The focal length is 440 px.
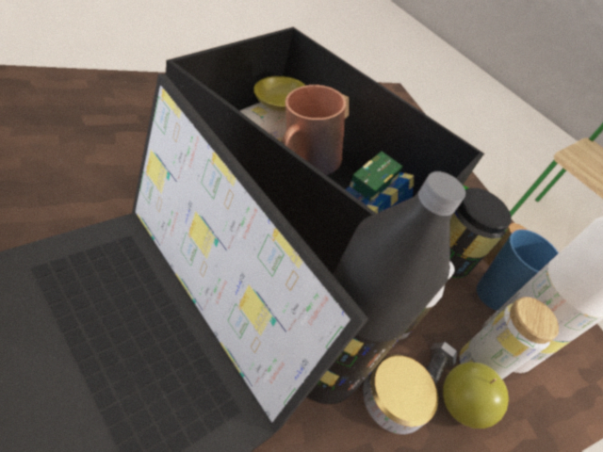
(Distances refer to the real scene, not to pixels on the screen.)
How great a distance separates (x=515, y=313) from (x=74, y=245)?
52.8 cm

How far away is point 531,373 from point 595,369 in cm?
12.4

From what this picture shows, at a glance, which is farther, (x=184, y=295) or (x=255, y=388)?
(x=184, y=295)

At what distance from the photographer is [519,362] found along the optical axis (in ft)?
1.70

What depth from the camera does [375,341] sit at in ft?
1.31

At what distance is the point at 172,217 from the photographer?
1.730 ft

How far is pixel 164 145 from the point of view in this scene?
19.87 inches

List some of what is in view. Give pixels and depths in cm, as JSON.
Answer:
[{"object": "can", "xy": [399, 395], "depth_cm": 50.2}, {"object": "jar", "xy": [513, 336], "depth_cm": 49.9}]

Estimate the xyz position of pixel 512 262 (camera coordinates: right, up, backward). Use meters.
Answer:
(0.296, -0.051, -0.603)

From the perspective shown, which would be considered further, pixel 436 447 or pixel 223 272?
pixel 436 447

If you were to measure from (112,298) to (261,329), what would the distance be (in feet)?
0.63

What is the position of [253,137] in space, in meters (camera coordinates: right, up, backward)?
(-0.057, 0.108, -0.550)

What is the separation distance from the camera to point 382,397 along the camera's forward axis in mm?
495

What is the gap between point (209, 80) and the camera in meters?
0.66

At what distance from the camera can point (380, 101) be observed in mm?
705

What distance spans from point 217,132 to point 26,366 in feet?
1.09

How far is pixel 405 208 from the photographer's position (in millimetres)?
337

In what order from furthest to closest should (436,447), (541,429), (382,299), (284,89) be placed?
(284,89) → (541,429) → (436,447) → (382,299)
